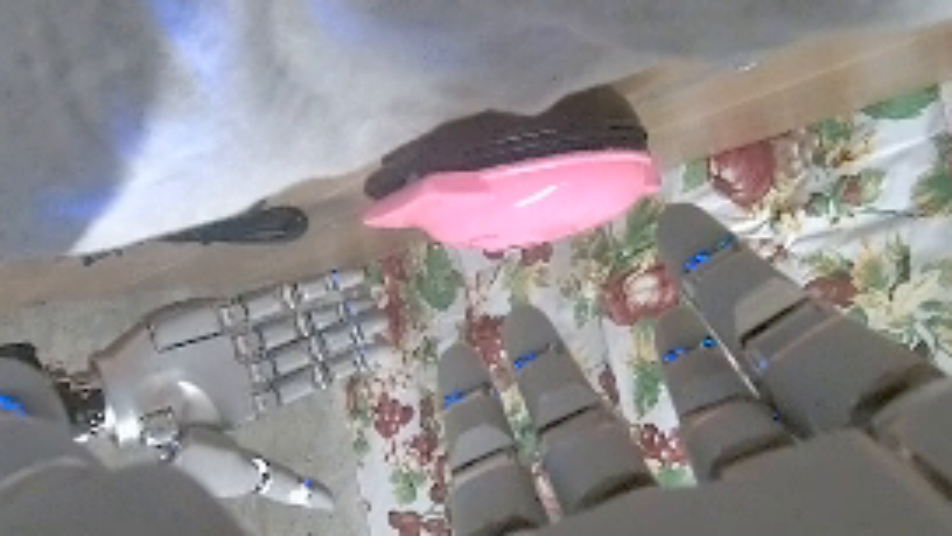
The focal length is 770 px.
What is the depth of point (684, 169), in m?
0.732
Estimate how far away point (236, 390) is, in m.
0.608
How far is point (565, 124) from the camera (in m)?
0.353
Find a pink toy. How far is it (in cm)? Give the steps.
Location: (509, 173)
Edge pixels: (370, 208), (648, 150)
Apparent span = sqrt((648 - 370)**2 + (208 - 150)**2) = 284 px
Real span ~ 13.6 cm
Depth = focal length * real span / apparent span = 770 * 13.6 / 284 = 36.9 cm
